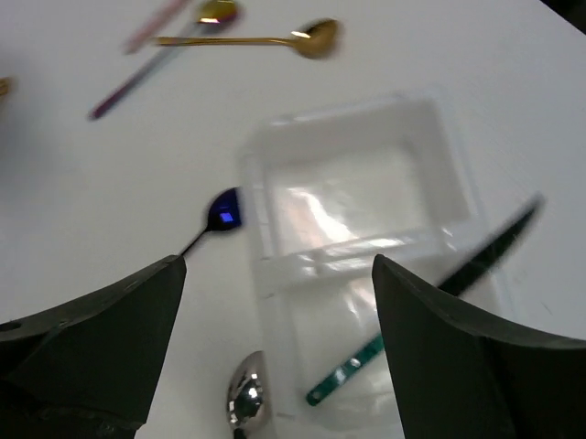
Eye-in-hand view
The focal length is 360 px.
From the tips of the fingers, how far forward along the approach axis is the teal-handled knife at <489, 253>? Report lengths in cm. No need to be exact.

Looks like 6 centimeters.

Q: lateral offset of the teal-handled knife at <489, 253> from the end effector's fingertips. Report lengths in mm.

Probably 142 millimeters to the right.

